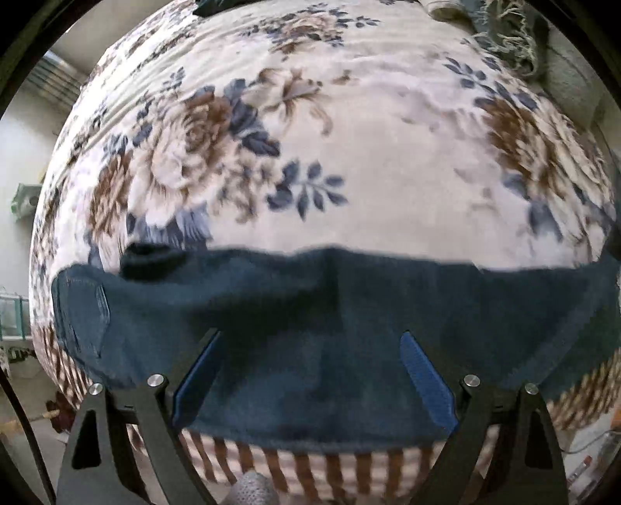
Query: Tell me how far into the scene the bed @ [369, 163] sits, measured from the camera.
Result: 19.9 centimetres
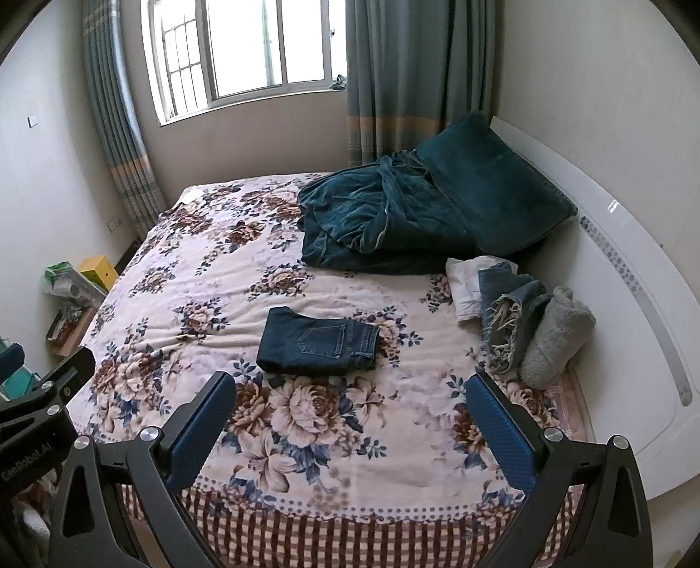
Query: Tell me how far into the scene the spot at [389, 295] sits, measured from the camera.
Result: 85.2 centimetres
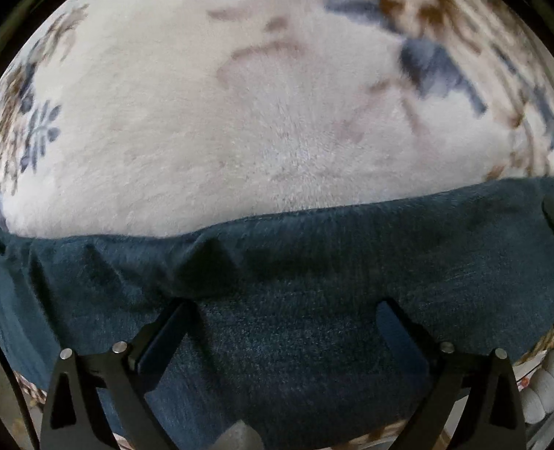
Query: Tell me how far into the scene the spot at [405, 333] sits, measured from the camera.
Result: 7.0 centimetres
